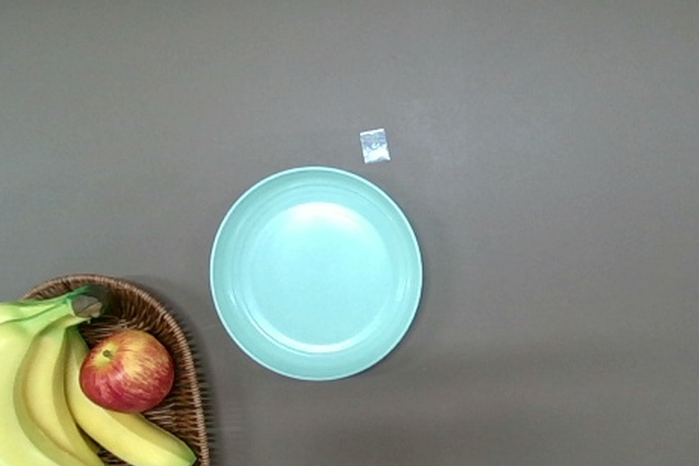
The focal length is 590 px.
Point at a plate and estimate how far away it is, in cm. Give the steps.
Position in the image: (315, 262)
Edge pixels: (316, 167), (316, 379)
Size in the image = 379 - 167 = 212 px
Actual size: about 19.8 cm
Distance from the camera = focal length * actual size / size in the image = 590 * 19.8 / 212 = 55.1 cm
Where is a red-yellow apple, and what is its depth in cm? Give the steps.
Position in the image: (127, 375)
Edge pixels: (80, 371), (173, 371)
Size in the image = 173 - 80 = 93 px
Actual size: about 7.9 cm
Distance from the camera = focal length * actual size / size in the image = 590 * 7.9 / 93 = 50.1 cm
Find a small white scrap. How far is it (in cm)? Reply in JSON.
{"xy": [372, 141], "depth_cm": 55.5}
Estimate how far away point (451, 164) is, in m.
0.552
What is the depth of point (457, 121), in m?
0.549
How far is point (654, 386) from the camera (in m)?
0.555
